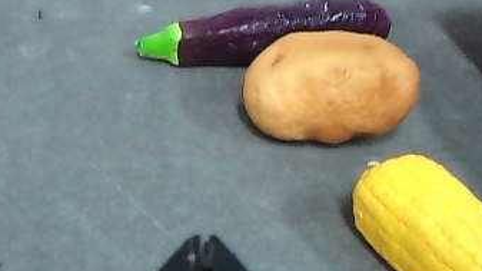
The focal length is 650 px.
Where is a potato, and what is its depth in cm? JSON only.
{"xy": [329, 88], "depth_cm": 33.2}
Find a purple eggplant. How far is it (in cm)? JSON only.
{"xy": [230, 37], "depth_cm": 41.4}
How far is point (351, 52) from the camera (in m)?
0.339
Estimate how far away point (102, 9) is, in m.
0.488
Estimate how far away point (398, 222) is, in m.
0.267
